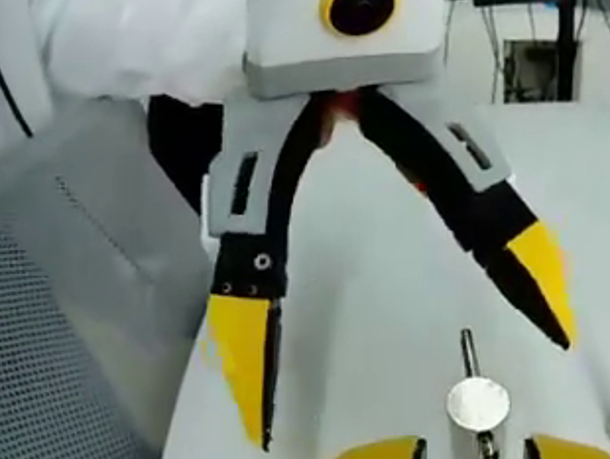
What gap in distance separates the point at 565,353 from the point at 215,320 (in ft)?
0.553

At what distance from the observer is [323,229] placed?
1.095 ft

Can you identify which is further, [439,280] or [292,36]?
[439,280]

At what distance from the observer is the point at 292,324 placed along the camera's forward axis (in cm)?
25.3

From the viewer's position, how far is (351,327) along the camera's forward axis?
237 millimetres

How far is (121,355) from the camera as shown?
24.2cm

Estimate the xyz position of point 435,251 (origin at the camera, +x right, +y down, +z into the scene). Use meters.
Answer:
(0.089, 0.015, 0.275)

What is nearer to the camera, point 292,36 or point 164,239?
point 292,36

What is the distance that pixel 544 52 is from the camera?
2010 millimetres

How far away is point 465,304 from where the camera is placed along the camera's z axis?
0.225 m

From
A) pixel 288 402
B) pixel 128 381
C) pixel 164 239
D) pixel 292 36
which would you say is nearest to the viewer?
pixel 292 36

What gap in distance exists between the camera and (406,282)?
0.841 feet

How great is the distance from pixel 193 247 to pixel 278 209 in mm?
192

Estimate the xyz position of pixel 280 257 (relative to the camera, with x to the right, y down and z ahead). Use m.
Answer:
(-0.009, 0.009, 0.143)

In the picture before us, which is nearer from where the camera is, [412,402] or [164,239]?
[412,402]

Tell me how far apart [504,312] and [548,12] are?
1.920 metres

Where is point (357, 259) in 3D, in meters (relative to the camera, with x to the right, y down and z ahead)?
(0.037, 0.021, 0.290)

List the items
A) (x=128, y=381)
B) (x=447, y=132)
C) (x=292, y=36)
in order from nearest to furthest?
(x=292, y=36) < (x=447, y=132) < (x=128, y=381)

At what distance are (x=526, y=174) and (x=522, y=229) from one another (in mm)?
229

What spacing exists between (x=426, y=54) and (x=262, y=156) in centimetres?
7.3

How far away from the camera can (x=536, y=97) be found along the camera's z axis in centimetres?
215.9

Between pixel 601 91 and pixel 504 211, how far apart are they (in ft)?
6.839

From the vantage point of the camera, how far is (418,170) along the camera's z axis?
0.173 meters
